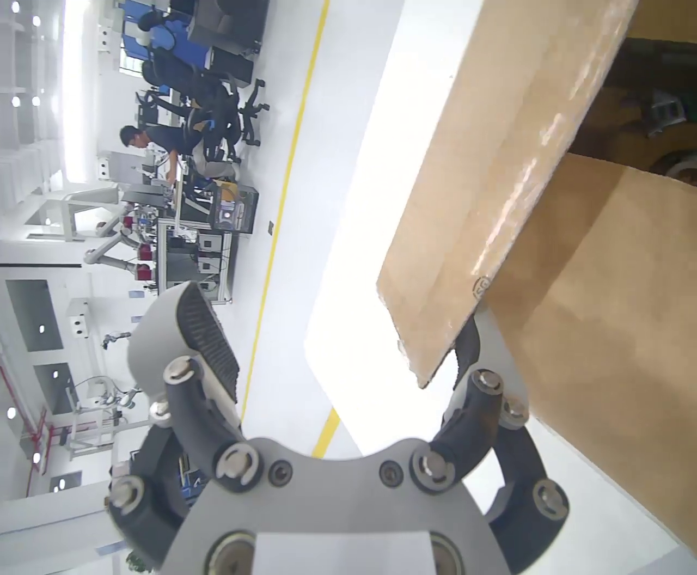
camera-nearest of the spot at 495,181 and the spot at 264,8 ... the spot at 495,181
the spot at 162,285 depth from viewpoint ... 3.2 metres
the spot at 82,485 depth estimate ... 4.6 metres
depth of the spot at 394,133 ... 0.4 metres
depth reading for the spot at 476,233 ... 0.1 metres
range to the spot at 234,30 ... 2.5 metres
